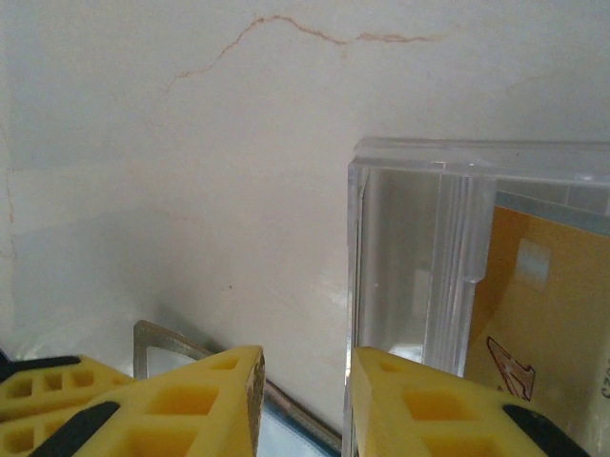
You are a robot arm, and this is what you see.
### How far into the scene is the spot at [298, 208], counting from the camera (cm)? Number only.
16.0

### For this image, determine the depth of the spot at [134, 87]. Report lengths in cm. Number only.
19.4

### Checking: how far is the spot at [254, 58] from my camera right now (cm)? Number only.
15.3

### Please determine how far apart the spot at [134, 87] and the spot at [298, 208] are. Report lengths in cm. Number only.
11.4

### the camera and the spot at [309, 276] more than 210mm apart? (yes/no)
no

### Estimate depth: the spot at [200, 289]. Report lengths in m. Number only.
0.208

